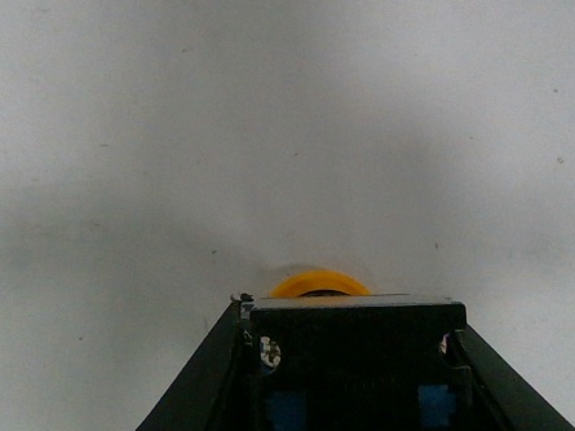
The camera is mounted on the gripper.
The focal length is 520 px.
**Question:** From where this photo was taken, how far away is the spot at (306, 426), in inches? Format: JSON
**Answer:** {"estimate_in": 3.0}

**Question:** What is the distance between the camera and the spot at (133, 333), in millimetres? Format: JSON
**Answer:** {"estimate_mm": 148}

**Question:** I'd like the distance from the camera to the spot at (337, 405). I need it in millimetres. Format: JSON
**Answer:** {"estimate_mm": 78}

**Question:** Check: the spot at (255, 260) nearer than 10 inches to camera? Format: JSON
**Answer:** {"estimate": true}

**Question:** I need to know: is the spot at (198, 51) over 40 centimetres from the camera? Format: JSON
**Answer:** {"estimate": false}

